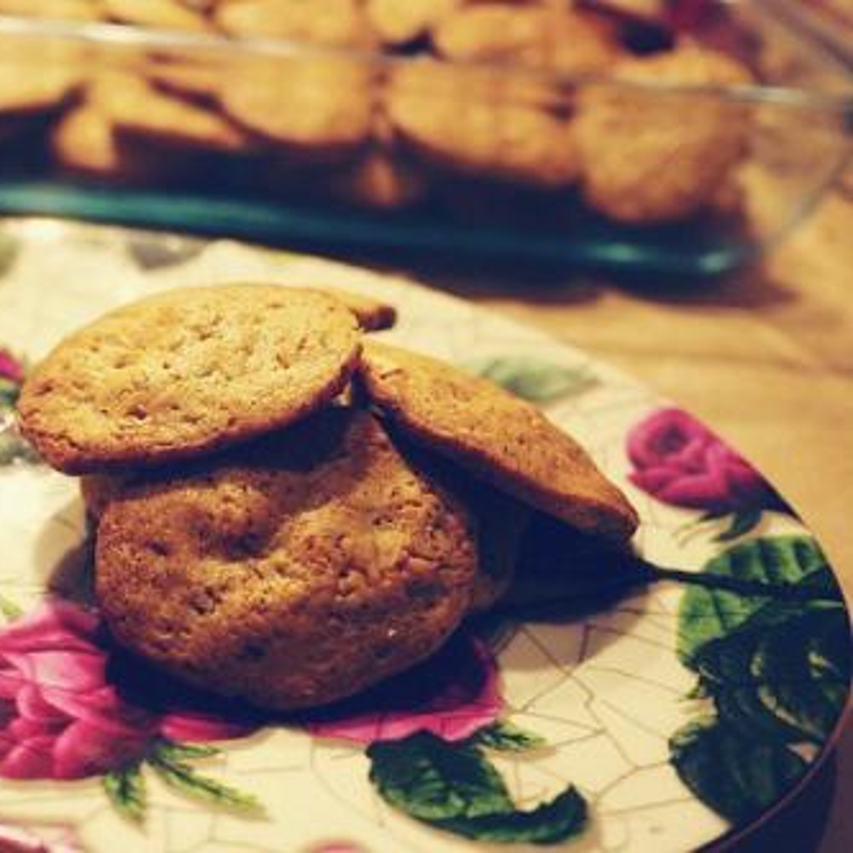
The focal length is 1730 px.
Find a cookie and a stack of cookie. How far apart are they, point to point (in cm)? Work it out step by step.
Cookie: at (288, 564), depth ≈ 28.5 cm
Stack of cookie: at (295, 485), depth ≈ 29.1 cm
Gap in the image plane ≈ 1.3 cm
Depth gap = 29.1 - 28.5 = 0.6 cm
Total distance = √(gap in the image plane² + depth gap²) = √(1.3² + 0.6²) = 1.4 cm
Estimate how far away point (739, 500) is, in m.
0.326
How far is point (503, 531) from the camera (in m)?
0.303
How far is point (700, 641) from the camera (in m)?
0.295
